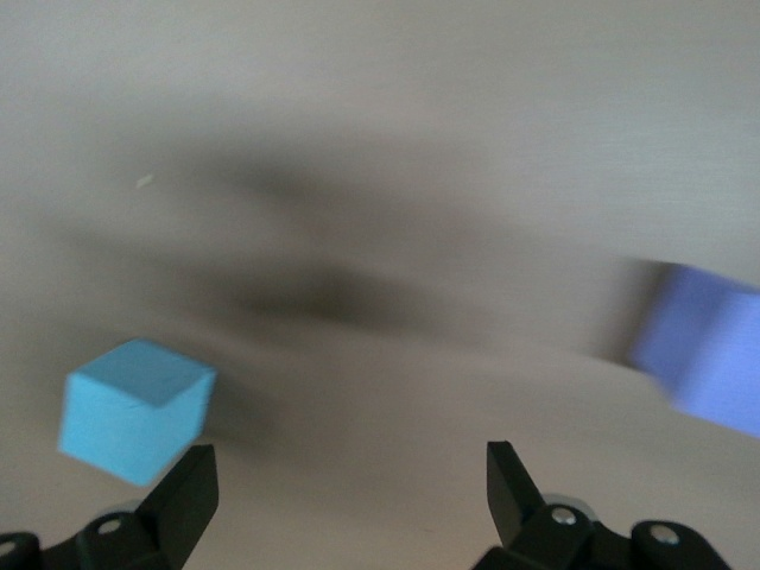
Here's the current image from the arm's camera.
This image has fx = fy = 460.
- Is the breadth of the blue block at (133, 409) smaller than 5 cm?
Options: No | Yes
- No
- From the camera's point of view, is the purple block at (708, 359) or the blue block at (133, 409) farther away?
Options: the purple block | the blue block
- the blue block
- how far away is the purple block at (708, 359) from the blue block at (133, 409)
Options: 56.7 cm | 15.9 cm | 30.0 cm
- 30.0 cm
